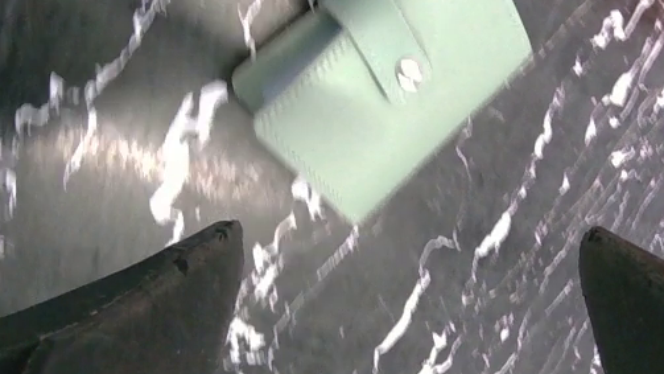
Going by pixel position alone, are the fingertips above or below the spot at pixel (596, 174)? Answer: below
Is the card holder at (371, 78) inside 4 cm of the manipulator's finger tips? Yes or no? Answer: no
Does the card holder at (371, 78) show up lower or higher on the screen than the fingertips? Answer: higher
